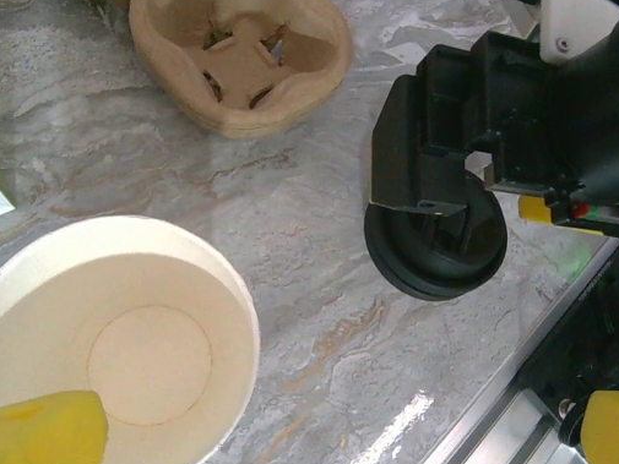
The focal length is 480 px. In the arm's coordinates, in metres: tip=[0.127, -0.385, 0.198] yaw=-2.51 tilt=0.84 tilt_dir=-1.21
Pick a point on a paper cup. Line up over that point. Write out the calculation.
Paper cup: pixel (123, 307)
Where the gripper would land: (248, 416)
Error right in the picture ~ -0.069 m
Error up in the picture ~ 0.052 m
Picture right, in the arm's axes = (cos(yaw), sin(yaw)) = (cos(-2.51), sin(-2.51)) = (-0.807, -0.590)
Picture up, in the arm's axes = (-sin(yaw), cos(yaw)) = (0.590, -0.807)
Move = error right * picture right + error up * picture up = -0.069 * (-0.807, -0.590) + 0.052 * (0.590, -0.807) = (0.086, -0.001) m
Goal = tip + move = (0.127, -0.385) + (0.086, -0.001) = (0.213, -0.386) m
Distance to move = sqrt(0.086**2 + (-0.001)**2) = 0.086 m
Lined up to begin with (within 0.02 m)? 0.086 >= 0.02, so no
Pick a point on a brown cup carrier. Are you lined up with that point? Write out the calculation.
Brown cup carrier: pixel (239, 34)
Where the gripper would land: (248, 416)
Error right in the picture ~ -0.023 m
Error up in the picture ~ 0.225 m
Picture right, in the arm's axes = (cos(yaw), sin(yaw)) = (cos(-2.51), sin(-2.51)) = (-0.807, -0.590)
Picture up, in the arm's axes = (-sin(yaw), cos(yaw)) = (0.590, -0.807)
Move = error right * picture right + error up * picture up = -0.023 * (-0.807, -0.590) + 0.225 * (0.590, -0.807) = (0.151, -0.168) m
Goal = tip + move = (0.127, -0.385) + (0.151, -0.168) = (0.278, -0.553) m
Distance to move = sqrt(0.151**2 + (-0.168)**2) = 0.226 m
Lined up (within 0.02 m)? 0.226 >= 0.02, so no
